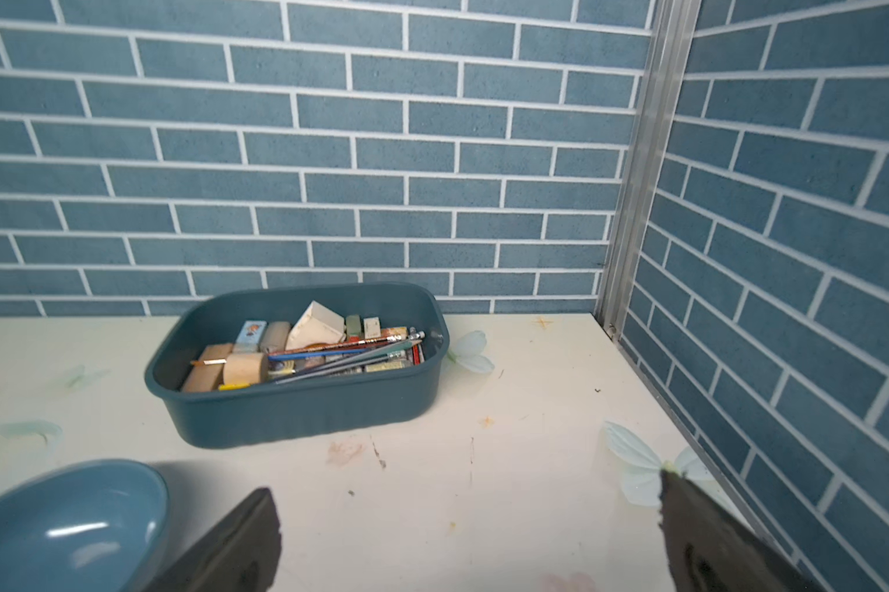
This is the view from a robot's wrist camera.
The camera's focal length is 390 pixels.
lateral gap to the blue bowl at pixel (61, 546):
left by 248 mm
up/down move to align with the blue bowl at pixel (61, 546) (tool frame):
down by 164 mm
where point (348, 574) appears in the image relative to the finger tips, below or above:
below
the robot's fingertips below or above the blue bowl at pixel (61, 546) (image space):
above
